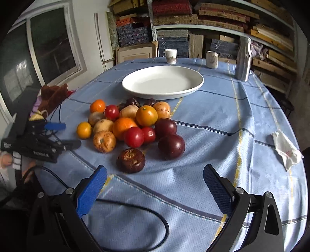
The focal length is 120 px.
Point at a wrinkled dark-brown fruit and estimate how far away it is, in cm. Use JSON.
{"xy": [131, 161], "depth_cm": 15.7}
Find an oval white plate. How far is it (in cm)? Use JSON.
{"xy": [163, 82], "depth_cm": 38.3}
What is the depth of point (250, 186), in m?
0.123
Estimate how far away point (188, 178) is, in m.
0.147
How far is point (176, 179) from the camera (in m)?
0.148
